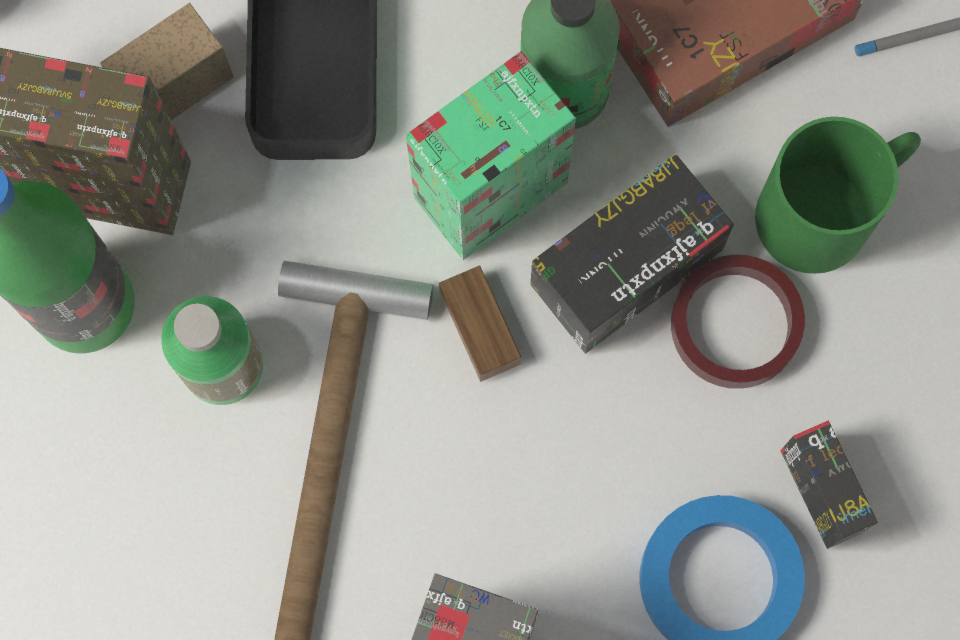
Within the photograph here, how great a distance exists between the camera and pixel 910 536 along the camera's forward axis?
145.1 centimetres

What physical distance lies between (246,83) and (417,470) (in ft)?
1.015

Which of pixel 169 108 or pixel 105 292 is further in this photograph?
pixel 169 108

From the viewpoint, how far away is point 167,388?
1478 mm

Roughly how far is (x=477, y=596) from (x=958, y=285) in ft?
1.540

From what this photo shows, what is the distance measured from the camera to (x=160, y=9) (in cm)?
154.3

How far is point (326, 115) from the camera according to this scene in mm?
1520

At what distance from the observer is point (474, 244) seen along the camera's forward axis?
1.477 meters

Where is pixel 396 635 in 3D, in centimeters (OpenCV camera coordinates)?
(-5.9, 22.3, 143.8)

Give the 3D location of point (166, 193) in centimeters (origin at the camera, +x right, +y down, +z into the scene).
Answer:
(-22.4, -9.0, 145.2)

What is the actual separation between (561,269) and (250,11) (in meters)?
0.308

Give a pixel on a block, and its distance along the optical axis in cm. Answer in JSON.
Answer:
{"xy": [480, 323], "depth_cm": 146.0}

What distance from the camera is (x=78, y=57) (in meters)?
1.535

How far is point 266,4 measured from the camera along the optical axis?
60.62 inches

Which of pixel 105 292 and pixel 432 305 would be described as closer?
pixel 105 292

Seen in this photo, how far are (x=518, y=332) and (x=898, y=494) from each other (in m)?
0.297

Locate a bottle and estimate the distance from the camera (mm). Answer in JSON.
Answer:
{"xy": [212, 350], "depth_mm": 1368}

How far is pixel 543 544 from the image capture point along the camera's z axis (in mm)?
1452
